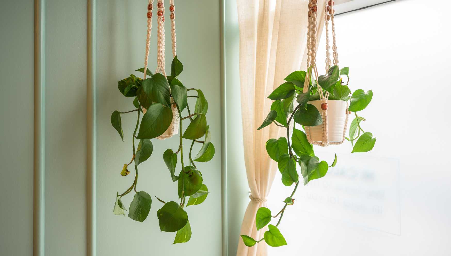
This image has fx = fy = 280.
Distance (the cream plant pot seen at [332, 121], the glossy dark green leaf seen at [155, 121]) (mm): 503
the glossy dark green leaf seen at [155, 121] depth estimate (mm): 753
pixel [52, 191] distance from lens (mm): 986
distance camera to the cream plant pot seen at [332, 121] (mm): 812
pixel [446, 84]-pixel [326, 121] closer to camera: pixel [326, 121]
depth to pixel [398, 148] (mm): 1081
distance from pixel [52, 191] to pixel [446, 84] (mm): 1428
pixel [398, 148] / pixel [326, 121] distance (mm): 482
